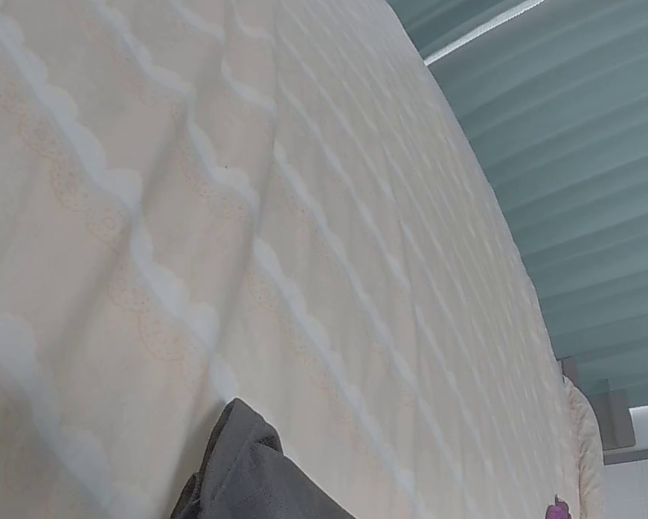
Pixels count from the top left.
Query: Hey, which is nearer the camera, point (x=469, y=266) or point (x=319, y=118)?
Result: point (x=319, y=118)
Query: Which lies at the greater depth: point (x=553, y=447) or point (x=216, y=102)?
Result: point (x=553, y=447)
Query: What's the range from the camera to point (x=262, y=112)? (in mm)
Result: roughly 282 millimetres
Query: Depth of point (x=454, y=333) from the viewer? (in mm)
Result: roughly 455 millimetres
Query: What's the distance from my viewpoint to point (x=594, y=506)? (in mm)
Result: roughly 911 millimetres
